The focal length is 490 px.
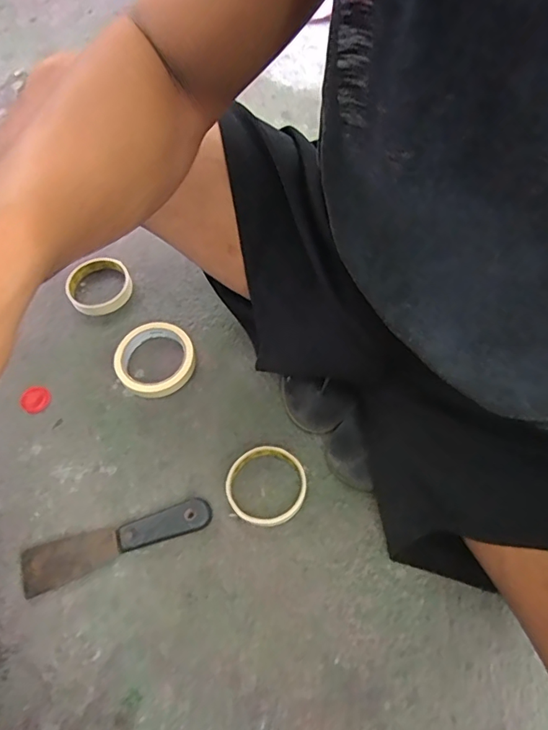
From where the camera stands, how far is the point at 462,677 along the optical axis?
1.473ft

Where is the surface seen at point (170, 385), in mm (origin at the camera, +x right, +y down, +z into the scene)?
(-124, 24, 582)

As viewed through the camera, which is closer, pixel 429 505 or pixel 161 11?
pixel 161 11

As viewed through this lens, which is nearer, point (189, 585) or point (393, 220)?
point (393, 220)

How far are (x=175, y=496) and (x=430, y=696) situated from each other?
31.1 centimetres

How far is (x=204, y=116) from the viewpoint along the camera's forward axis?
13.11 inches

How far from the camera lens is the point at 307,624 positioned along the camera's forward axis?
18.67 inches

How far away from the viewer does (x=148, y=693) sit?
45.3cm

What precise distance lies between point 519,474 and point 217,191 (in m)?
0.356

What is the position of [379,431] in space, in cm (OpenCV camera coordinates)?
(10.5, 6.6, 48.4)

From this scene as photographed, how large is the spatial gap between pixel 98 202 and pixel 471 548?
0.364 meters

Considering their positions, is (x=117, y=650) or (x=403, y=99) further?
(x=117, y=650)

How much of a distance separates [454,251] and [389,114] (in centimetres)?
8.9

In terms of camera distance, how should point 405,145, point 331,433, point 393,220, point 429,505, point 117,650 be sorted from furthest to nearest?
1. point 331,433
2. point 117,650
3. point 429,505
4. point 393,220
5. point 405,145

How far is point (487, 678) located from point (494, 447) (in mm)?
226

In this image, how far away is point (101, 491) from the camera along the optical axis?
21.35 inches

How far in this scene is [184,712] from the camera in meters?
0.445

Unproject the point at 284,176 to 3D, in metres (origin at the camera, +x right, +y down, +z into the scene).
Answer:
(0.010, -0.182, 0.473)

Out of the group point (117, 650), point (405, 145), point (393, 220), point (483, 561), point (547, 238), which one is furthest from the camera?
point (117, 650)

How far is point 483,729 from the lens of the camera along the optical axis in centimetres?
43.2

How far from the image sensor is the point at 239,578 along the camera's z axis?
1.631 ft

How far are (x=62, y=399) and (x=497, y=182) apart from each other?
52.1cm

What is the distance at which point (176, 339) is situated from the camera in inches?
24.67
